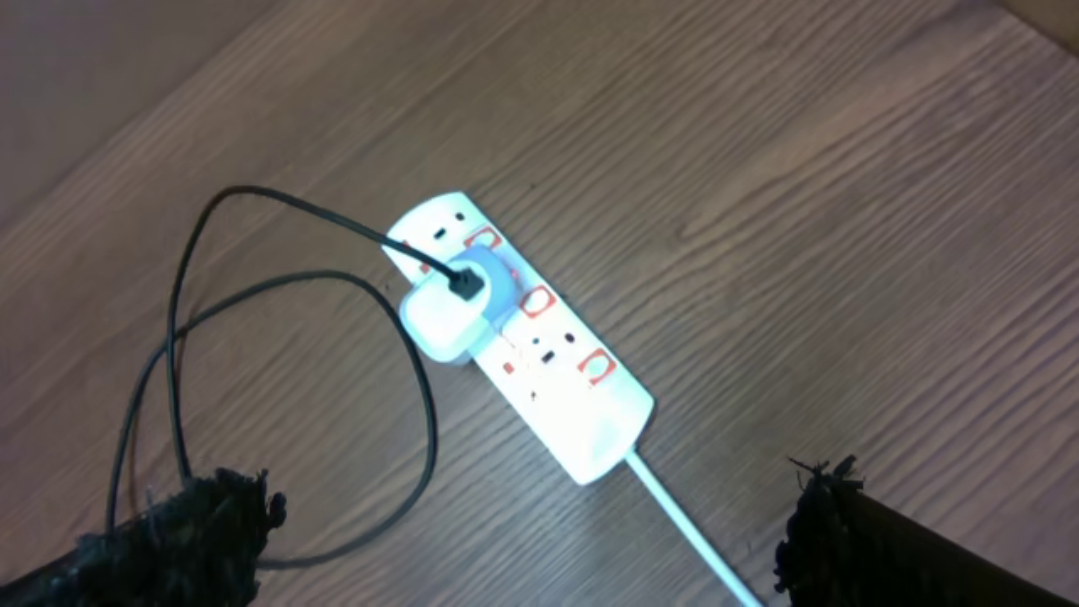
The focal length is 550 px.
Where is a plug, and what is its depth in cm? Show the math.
Location: (459, 309)
Endpoints: (417, 344), (505, 266)
Size in pixels = sqrt((505 - 417)^2 + (344 - 266)^2) = 118 px
Actual size ≈ 6.7 cm
Depth = focal length * actual size / size in pixels = 550 * 6.7 / 118 = 31.2 cm
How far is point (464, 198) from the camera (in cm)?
36.8
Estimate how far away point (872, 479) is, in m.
0.306
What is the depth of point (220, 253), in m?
0.414
